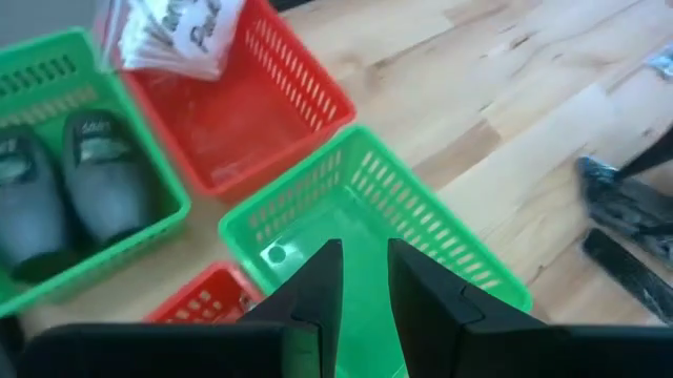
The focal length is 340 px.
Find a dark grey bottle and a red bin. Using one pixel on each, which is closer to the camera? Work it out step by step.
Dark grey bottle: pixel (103, 172), depth: about 20.0 cm
Red bin: pixel (242, 124), depth: about 27.3 cm
Comparison: 20.0 < 27.3
Closer to the camera: dark grey bottle
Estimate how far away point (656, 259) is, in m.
0.29
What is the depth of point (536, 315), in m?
0.25
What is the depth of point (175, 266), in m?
0.23
